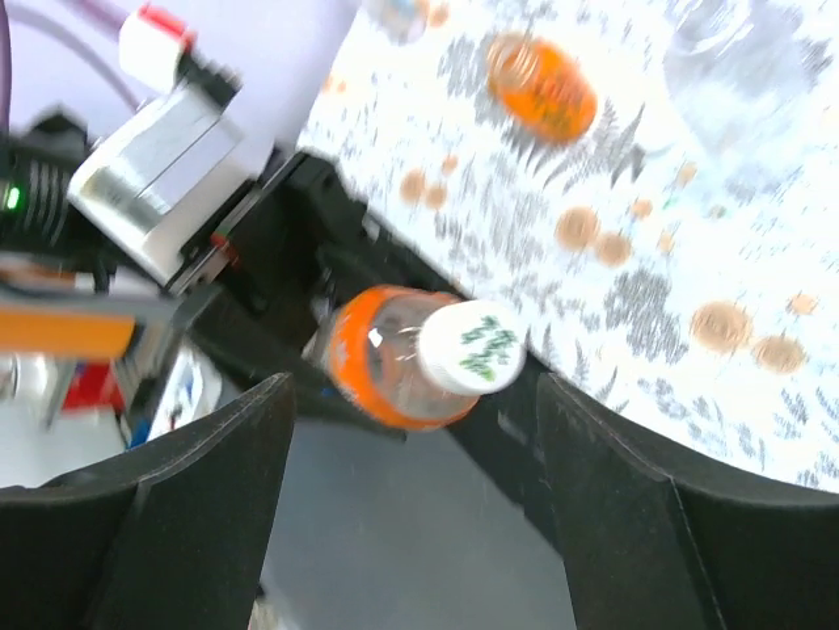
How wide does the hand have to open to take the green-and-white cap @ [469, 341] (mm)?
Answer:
About 34 millimetres, judging by the image.
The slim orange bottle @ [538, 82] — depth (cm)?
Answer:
Its depth is about 40.4 centimetres.
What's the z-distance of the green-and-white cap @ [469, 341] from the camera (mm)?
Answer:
153 millimetres or so.
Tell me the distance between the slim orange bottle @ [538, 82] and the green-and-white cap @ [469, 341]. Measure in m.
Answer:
Roughly 0.328 metres.
